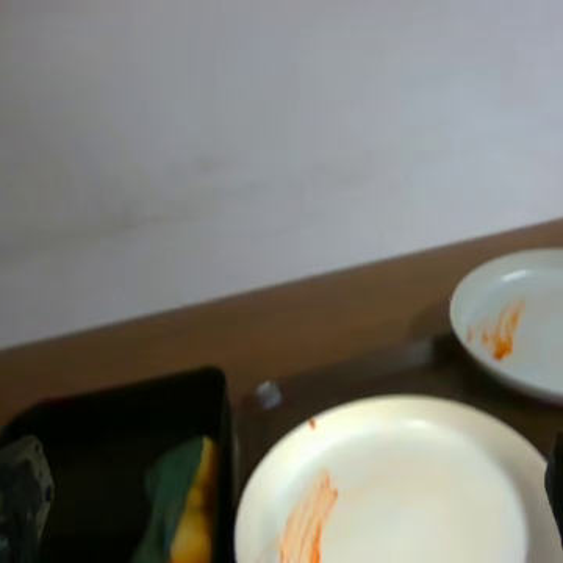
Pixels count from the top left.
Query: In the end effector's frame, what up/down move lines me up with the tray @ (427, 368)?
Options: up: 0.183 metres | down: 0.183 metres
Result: down: 0.183 metres
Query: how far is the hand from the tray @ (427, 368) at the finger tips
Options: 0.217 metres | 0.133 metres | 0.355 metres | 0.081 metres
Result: 0.355 metres
